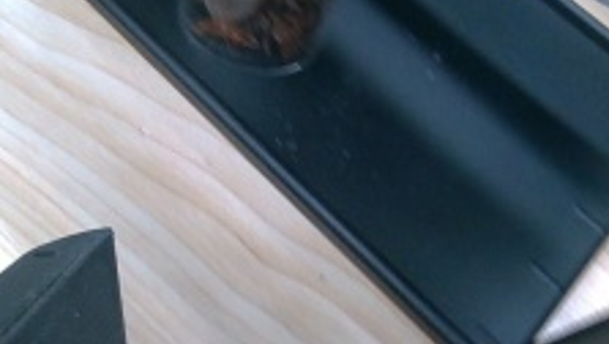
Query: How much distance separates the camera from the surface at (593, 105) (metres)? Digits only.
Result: 0.286
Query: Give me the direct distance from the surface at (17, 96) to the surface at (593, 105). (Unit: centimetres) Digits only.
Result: 25.8
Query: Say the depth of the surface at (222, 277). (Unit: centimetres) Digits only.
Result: 21.8
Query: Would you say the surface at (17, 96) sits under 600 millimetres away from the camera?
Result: Yes
